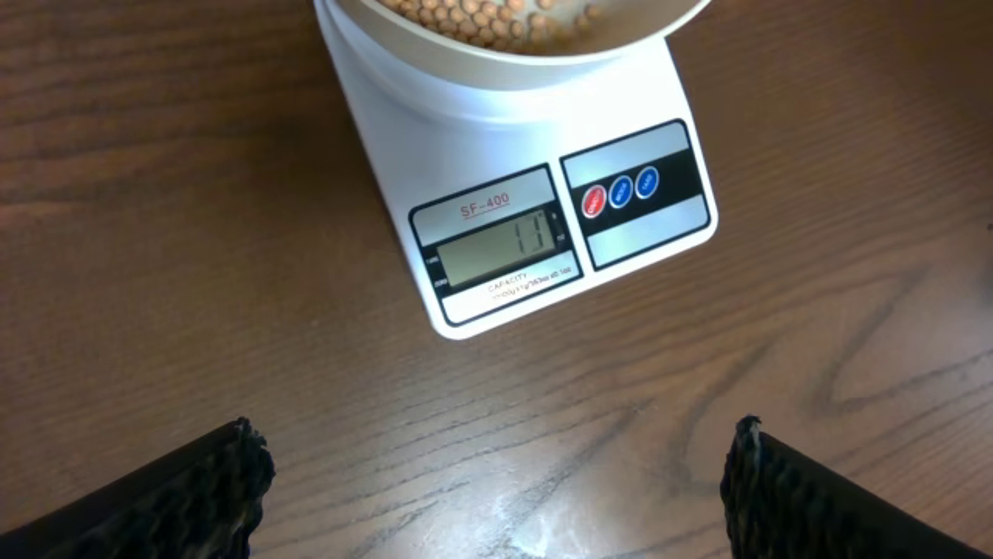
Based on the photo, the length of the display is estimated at 0.050m.
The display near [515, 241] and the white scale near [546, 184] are 0.030m apart.
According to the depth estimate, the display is 0.227m from the camera.
